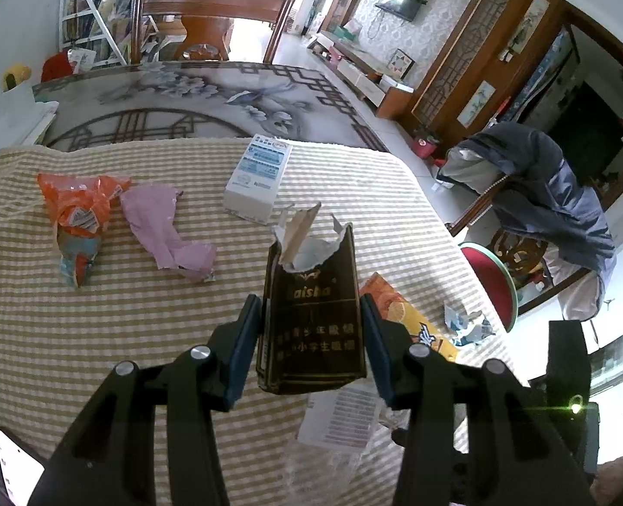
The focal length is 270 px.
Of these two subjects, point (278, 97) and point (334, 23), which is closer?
point (278, 97)

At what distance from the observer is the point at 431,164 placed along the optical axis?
213.8 cm

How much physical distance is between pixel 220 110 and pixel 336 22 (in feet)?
13.223

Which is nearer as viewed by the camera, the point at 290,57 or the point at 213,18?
the point at 213,18

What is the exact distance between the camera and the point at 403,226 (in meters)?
0.361

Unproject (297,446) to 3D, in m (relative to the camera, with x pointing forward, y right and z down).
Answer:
(0.178, -0.011, 0.162)

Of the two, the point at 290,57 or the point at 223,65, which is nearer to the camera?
the point at 223,65

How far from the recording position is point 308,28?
3.416m

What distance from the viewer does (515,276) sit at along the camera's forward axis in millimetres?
627

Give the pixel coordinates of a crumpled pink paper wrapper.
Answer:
[162, 231]

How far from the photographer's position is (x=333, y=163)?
385mm

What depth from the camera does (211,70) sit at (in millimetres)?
451

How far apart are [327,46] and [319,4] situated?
1.502 metres

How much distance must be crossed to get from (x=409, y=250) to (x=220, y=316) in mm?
251

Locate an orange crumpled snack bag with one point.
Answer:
(77,213)

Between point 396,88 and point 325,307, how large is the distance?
2.676m

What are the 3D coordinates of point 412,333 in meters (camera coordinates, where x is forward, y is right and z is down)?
(0.232, 0.095, 0.078)

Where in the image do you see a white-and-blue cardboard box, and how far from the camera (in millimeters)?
(257, 179), 265 millimeters

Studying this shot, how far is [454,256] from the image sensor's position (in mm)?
369

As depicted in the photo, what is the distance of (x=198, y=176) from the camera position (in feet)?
0.941
